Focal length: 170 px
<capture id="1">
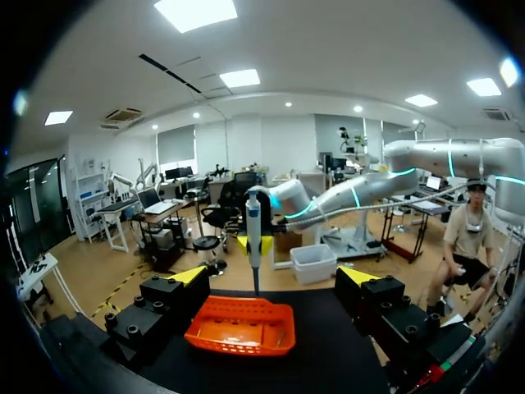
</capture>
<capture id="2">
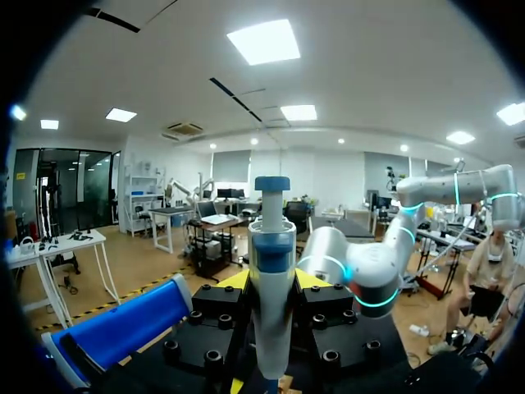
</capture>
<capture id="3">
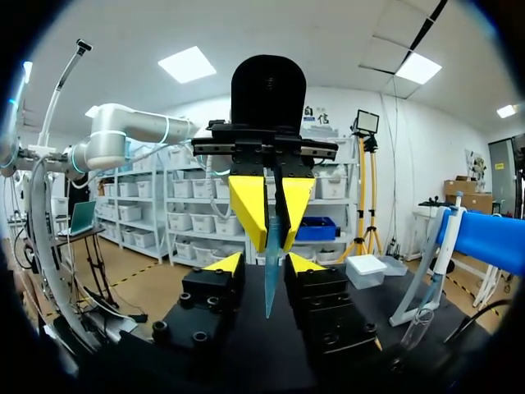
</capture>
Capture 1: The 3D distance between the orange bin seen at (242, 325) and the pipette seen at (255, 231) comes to 0.34 m.
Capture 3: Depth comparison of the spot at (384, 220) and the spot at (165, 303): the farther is the spot at (384, 220).
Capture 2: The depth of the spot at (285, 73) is 1.69 m.
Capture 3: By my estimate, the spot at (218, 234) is 1.91 m from the camera.
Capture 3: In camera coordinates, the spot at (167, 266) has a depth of 1.98 m.
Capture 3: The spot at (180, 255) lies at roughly 2.08 m from the camera.
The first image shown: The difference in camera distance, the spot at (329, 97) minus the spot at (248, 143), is -1.71 m.
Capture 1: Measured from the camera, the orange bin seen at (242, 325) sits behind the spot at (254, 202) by 0.13 m.
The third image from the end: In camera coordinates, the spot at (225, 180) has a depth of 3.90 m.
